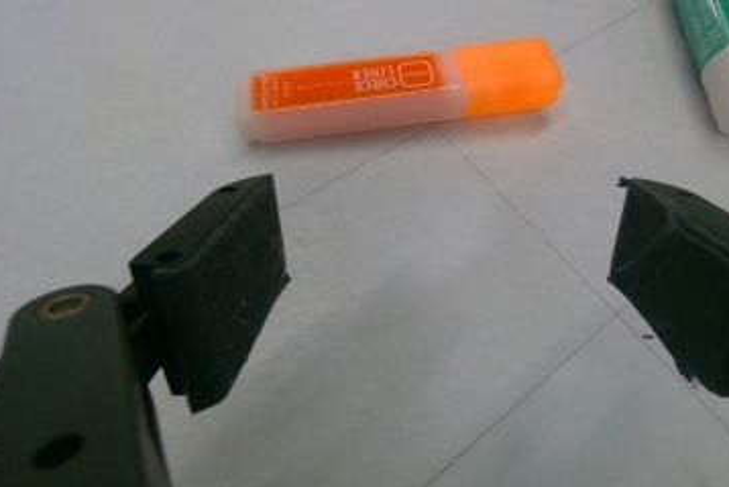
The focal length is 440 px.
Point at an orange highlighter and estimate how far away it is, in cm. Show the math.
Location: (469, 82)
Opposite edges: (237, 110), (561, 71)
Size in the image = √((561 - 237)² + (110 - 71)²) = 326 px
True size ≈ 11.4 cm
Depth = focal length · true size / size in the image = 440 · 11.4 / 326 = 15.4 cm
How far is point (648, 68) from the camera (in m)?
0.19
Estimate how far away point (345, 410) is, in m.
0.12
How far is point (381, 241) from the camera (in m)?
0.14
